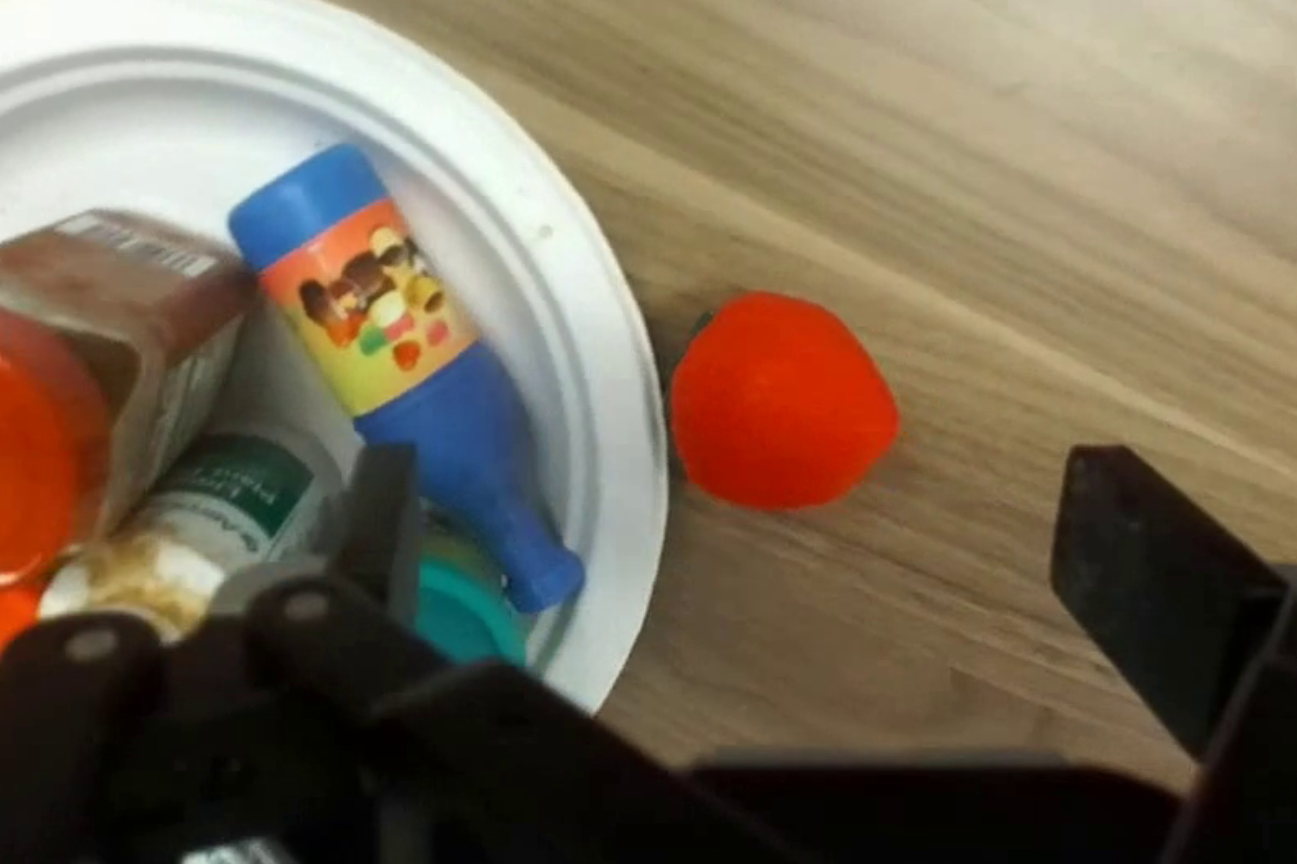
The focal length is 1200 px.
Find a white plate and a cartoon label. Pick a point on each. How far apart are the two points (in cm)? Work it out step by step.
White plate: at (138, 87), depth ≈ 26.0 cm
Cartoon label: at (384, 327), depth ≈ 24.5 cm
Offset in the image plane ≈ 7.6 cm
Depth offset = 26.0 − 24.5 = 1.5 cm
Distance = √(offset in the image plane² + depth offset²) = √(7.6² + 1.5²) = 7.7 cm
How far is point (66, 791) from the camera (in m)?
0.090
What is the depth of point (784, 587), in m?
0.291
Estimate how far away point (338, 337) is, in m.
0.245
